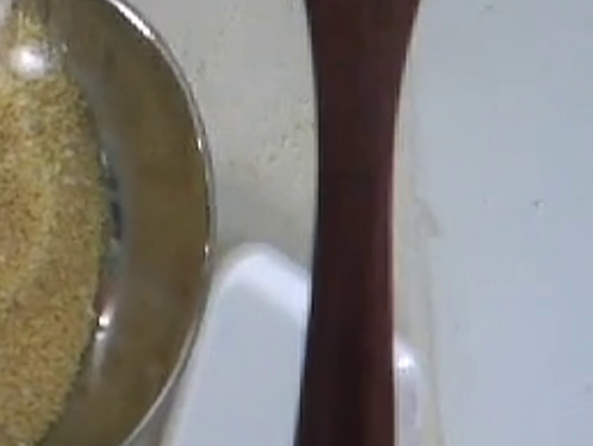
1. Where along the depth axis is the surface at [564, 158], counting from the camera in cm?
55.2
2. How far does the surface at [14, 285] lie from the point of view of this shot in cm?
31.9
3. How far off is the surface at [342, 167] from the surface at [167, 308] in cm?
24.2
